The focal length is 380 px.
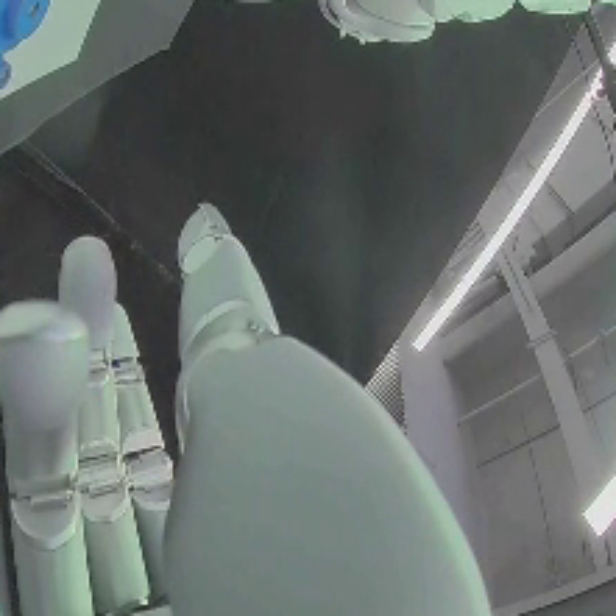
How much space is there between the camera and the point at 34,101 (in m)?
0.278

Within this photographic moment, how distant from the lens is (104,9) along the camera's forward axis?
1.027 ft

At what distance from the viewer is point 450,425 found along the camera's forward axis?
2572mm

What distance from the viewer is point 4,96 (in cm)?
22.0

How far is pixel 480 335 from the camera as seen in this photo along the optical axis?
3.048 m

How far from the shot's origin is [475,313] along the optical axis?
9.983ft

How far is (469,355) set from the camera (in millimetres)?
3135

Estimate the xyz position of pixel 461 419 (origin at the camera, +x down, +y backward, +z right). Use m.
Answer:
(0.661, -2.857, 1.232)

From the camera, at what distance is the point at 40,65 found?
252 mm

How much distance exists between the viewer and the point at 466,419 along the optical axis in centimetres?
286.0
